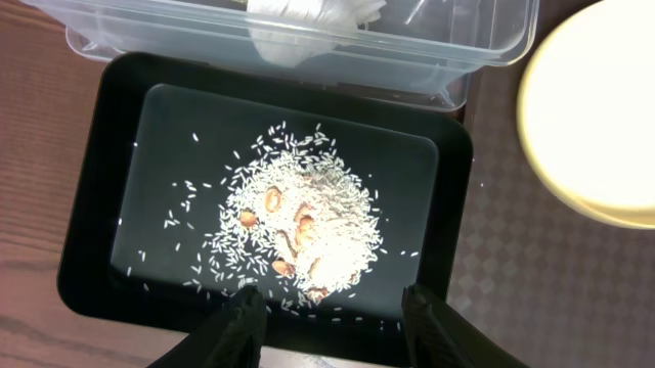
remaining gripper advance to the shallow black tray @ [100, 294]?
0.115 m forward.
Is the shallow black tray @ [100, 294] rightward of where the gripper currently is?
no
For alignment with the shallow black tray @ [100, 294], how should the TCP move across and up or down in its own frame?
0.172 m left, then 0.112 m down.
